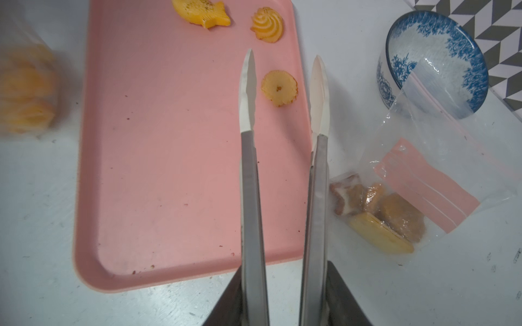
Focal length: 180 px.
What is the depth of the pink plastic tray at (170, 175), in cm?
18.6
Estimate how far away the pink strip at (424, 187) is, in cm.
15.5
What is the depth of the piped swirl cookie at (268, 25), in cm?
21.6
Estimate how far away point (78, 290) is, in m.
0.16
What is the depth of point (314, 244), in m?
0.09
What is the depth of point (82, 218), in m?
0.16
